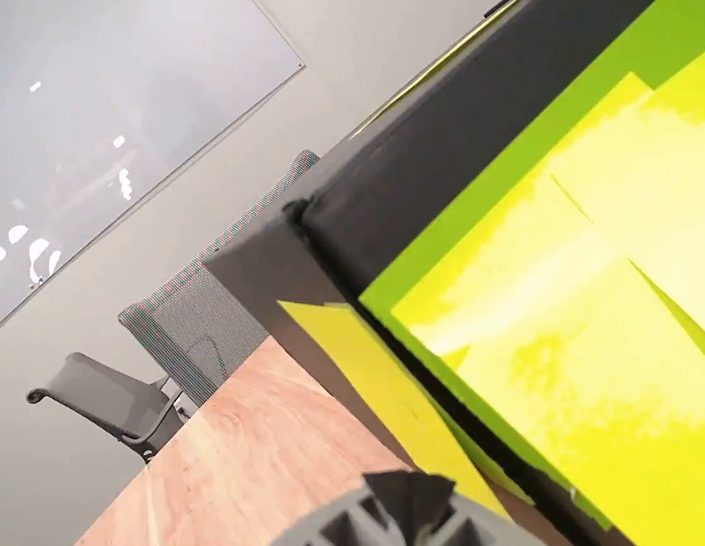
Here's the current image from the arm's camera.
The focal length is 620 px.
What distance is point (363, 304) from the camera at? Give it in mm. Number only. 116
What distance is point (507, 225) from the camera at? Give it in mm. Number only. 121
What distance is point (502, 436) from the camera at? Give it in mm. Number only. 115
